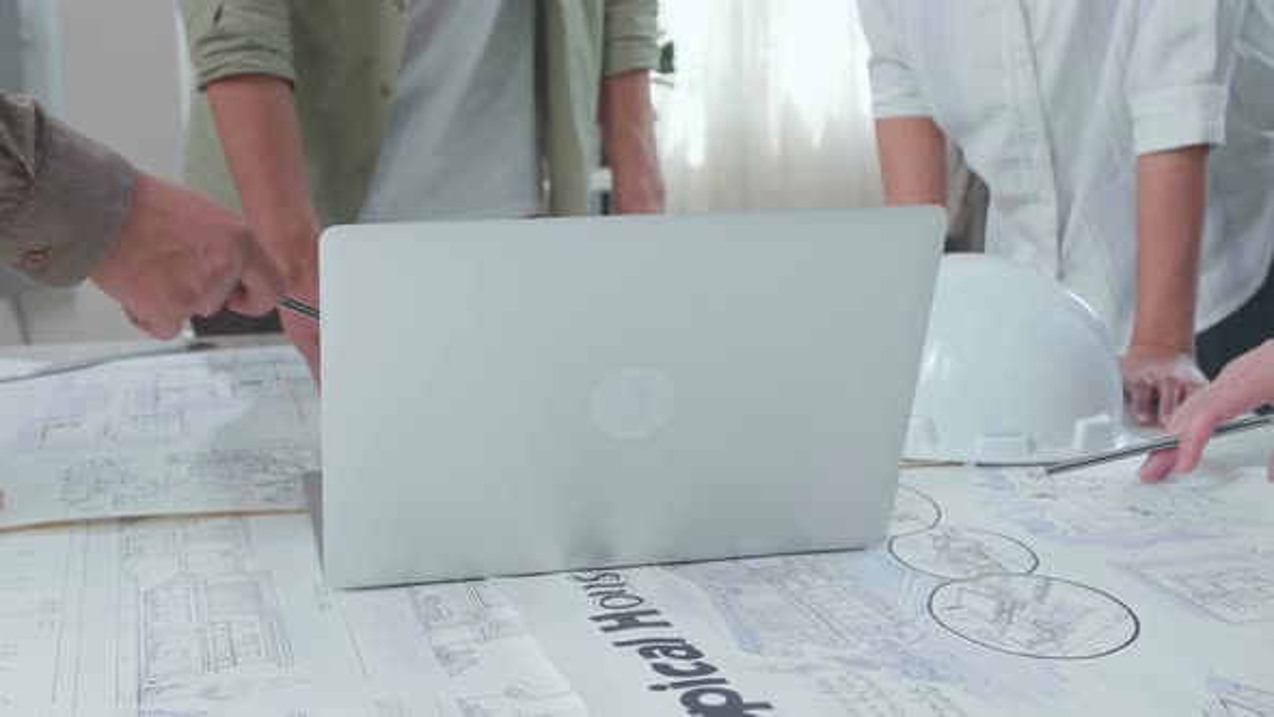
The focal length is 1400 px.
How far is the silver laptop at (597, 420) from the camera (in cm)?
79.8
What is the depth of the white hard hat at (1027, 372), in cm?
110.6
